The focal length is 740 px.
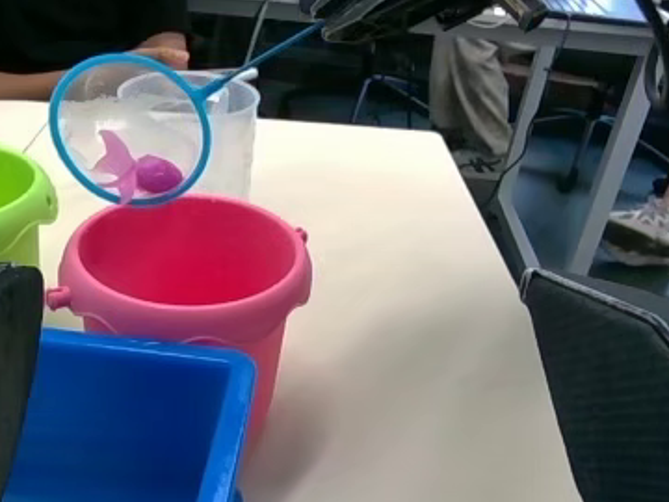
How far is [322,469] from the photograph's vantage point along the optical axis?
356 mm

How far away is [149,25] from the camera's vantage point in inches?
40.35

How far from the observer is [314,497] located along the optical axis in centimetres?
34.0

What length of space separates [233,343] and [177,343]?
26mm

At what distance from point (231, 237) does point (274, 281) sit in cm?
3.2

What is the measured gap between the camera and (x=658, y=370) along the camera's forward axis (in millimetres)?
72

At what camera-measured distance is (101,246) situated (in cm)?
34.7

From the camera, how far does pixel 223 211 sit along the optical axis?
372mm

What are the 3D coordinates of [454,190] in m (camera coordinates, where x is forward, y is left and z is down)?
(0.667, -0.105, -0.054)

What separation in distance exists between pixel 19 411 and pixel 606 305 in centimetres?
6.7

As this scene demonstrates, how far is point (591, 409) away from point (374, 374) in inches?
13.60

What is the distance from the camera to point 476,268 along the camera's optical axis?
1.796 feet

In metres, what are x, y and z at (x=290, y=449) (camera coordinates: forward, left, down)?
(0.364, 0.023, 0.098)

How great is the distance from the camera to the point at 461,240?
58.4cm

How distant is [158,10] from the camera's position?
101.6 cm

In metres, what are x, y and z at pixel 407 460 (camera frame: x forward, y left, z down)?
(0.369, -0.035, 0.104)
